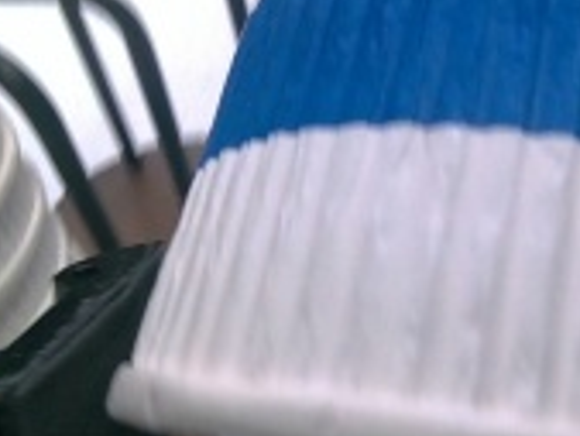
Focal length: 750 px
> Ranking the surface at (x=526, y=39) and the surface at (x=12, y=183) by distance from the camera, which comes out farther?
The surface at (x=12, y=183)
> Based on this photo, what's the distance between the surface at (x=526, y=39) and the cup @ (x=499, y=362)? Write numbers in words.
Twenty-nine millimetres
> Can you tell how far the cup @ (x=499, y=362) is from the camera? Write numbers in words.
Fifty-eight millimetres
